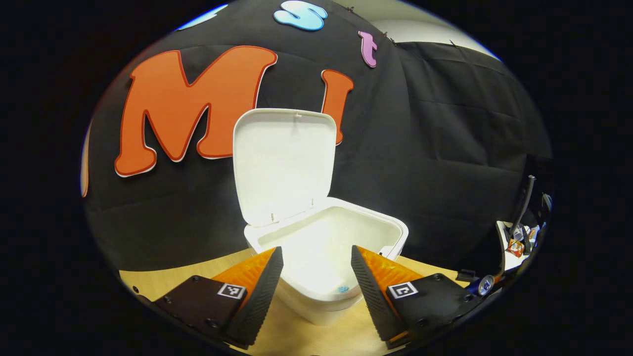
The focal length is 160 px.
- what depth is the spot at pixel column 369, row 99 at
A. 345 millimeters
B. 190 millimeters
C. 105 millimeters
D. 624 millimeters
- D
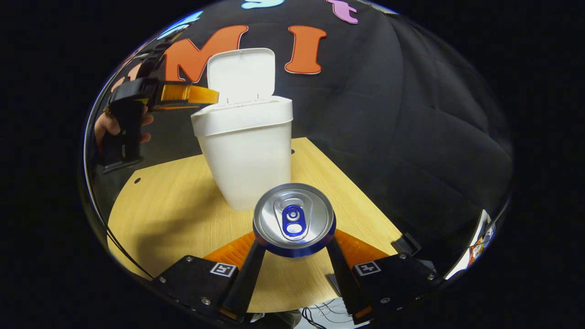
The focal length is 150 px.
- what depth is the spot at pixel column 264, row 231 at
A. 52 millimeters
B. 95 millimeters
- B
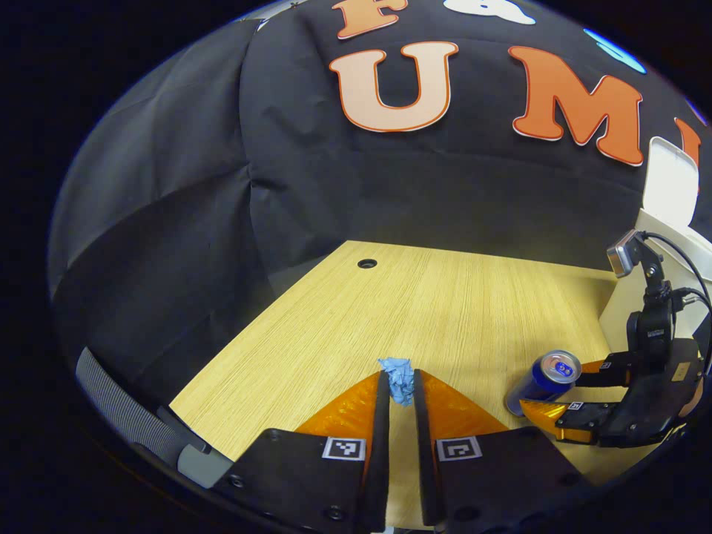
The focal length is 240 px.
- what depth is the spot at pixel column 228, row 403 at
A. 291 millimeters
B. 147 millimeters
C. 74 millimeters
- A
